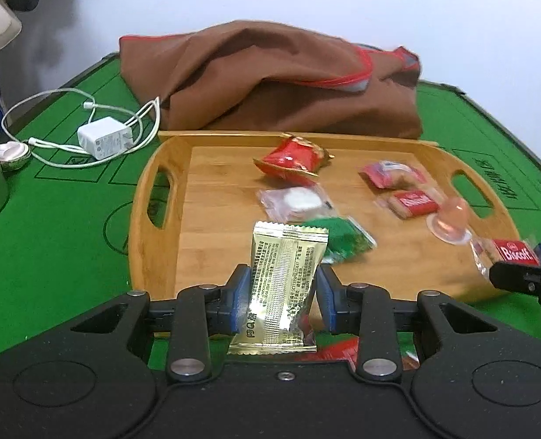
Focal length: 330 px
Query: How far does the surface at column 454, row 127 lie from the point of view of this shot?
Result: 55.1 centimetres.
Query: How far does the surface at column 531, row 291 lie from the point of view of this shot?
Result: 14.4 centimetres.
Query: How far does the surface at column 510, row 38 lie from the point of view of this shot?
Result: 67.4 centimetres.
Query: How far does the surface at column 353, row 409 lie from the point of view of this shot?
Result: 5.1 centimetres.
